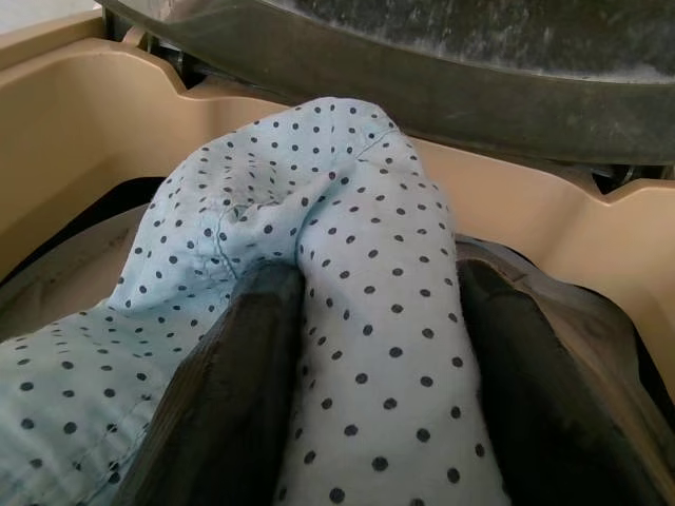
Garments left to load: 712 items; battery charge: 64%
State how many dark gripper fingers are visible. Two dark gripper fingers are visible.
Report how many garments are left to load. There are 712 items left to load.
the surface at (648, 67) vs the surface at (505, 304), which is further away When the surface at (648, 67) and the surface at (505, 304) are compared by camera distance, the farther is the surface at (648, 67).
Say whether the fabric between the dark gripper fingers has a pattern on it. Yes, it does
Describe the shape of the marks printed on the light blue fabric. Small round dots
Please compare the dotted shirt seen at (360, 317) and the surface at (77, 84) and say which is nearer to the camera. Weighing the dotted shirt seen at (360, 317) against the surface at (77, 84) for camera distance, the nearer is the dotted shirt seen at (360, 317).
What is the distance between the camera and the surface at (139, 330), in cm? The estimated depth of the surface at (139, 330) from the camera is 9.7 centimeters.
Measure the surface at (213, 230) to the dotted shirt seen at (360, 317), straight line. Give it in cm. Measured in 3D, the distance from the surface at (213, 230) to the dotted shirt seen at (360, 317) is 3.9 centimeters.
